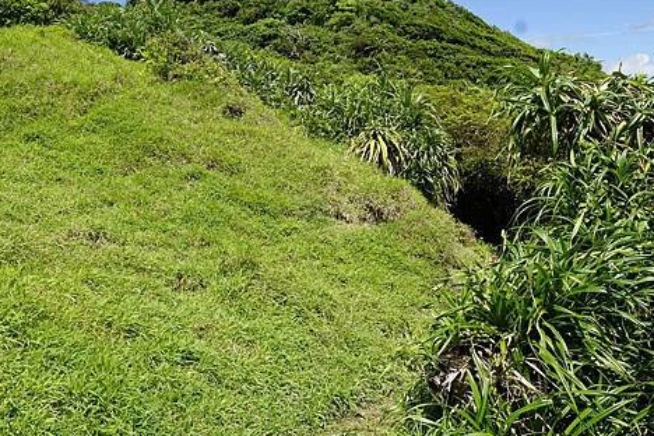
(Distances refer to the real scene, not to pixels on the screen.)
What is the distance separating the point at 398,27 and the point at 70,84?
23.4 m

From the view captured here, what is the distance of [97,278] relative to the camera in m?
4.36

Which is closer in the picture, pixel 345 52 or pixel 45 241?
pixel 45 241

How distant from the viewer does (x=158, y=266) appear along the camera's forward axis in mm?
4821

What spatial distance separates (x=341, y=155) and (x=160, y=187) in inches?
114

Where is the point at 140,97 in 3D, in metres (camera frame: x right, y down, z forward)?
(-2.17, -1.41, 7.58)

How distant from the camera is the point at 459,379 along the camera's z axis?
320 cm

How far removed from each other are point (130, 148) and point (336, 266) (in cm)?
247

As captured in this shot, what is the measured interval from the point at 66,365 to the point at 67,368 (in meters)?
0.03

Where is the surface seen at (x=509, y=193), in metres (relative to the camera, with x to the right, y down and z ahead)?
(2.68, -0.36, 9.84)

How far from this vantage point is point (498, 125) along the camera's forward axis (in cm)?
1010

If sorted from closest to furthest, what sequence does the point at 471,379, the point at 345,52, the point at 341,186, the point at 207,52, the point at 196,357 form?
the point at 471,379, the point at 196,357, the point at 341,186, the point at 207,52, the point at 345,52

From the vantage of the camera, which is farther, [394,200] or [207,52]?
[207,52]

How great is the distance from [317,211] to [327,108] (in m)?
3.25

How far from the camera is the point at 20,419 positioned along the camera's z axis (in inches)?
115

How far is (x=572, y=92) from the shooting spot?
4423 mm

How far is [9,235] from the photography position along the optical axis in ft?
14.9

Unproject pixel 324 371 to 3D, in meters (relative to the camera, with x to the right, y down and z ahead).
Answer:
(-0.01, 0.97, 4.20)

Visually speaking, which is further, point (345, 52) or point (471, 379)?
point (345, 52)

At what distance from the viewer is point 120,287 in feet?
14.3

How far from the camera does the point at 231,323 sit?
4357 millimetres

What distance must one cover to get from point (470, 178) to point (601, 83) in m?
5.62

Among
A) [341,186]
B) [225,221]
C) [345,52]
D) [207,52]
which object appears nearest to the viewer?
[225,221]
